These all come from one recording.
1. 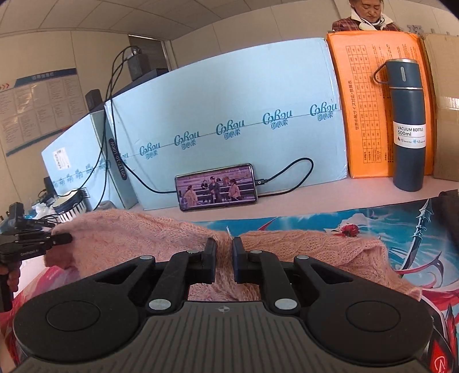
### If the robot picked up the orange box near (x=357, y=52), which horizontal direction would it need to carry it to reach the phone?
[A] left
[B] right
A

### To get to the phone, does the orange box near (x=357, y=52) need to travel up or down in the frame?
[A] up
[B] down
B

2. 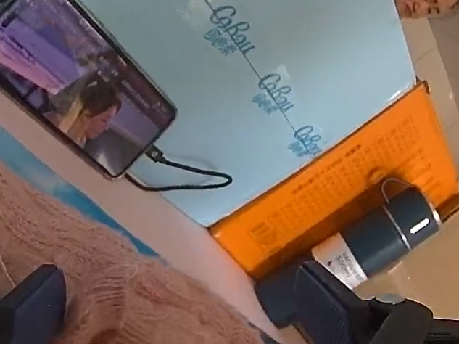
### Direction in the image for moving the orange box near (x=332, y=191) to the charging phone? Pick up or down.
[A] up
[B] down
A

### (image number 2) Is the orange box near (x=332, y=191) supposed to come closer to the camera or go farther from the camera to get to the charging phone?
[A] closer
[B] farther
A

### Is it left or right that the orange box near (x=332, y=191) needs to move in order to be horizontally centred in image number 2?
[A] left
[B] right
A

